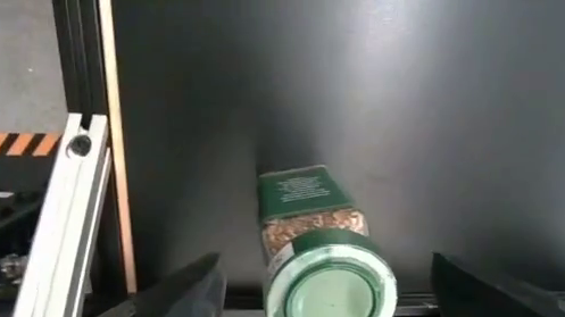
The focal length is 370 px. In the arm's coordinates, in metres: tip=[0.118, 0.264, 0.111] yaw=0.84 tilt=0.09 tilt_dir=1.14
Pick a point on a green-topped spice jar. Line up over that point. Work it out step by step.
Green-topped spice jar: at (321, 277)
Spot straight below the gripper: (328, 256)
Error right in the picture ≈ -0.002 m
Error up in the picture ≈ -0.006 m
Picture right, in the arm's axes = (cos(yaw), sin(yaw)) = (cos(0.84), sin(0.84)) = (0.667, 0.745)
Picture up, in the arm's axes = (-sin(yaw), cos(yaw)) = (-0.745, 0.667)
Move = error right * picture right + error up * picture up = -0.002 * (0.667, 0.745) + (-0.006) * (-0.745, 0.667) = (0.003, -0.005) m
Goal = tip + move = (0.118, 0.264) + (0.003, -0.005) = (0.121, 0.259) m
Length of the move = sqrt(0.003^2 + (-0.005)^2) = 0.006 m
Lined up already (within 0.02 m)? 0.006 < 0.02, so yes
